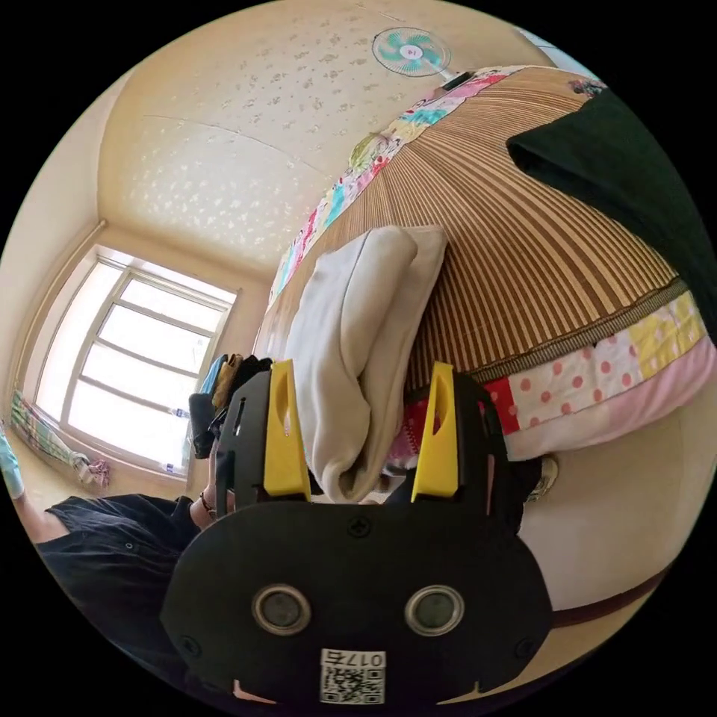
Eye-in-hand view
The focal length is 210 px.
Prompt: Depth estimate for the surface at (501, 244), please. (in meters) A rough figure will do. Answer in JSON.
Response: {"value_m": 0.18}

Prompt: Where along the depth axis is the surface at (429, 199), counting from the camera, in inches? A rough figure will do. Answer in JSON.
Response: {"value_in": 12}

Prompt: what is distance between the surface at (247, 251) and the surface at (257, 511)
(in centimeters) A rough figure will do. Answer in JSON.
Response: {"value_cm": 232}

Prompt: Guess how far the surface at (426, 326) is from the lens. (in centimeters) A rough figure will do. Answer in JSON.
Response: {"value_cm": 23}

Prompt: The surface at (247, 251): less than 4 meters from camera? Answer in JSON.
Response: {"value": true}

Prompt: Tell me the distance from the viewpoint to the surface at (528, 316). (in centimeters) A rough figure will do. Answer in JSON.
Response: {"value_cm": 15}

